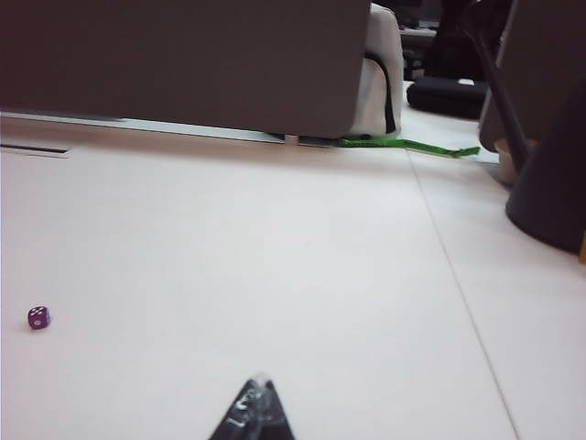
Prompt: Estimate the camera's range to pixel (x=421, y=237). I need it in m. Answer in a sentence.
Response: From the viewpoint of this photo, pixel (x=421, y=237) is 0.464 m away.

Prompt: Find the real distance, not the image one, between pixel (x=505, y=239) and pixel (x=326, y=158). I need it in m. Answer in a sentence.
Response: The segment joining pixel (x=505, y=239) and pixel (x=326, y=158) has a length of 0.299 m.

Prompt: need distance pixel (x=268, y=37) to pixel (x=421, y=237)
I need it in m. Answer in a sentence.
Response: A straight line from pixel (x=268, y=37) to pixel (x=421, y=237) would be 0.377 m long.

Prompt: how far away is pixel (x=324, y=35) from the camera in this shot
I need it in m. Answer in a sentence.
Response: Pixel (x=324, y=35) lies at roughly 0.613 m from the camera.

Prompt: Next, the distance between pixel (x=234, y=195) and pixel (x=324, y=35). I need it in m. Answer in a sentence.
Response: distance from pixel (x=234, y=195) to pixel (x=324, y=35) is roughly 0.281 m

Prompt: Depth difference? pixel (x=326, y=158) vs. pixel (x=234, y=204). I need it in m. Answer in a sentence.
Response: The range offset of pixel (x=326, y=158) beyond pixel (x=234, y=204) is 0.164 m.

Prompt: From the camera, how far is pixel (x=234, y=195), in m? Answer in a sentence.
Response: The range from the camera to pixel (x=234, y=195) is 0.527 m.

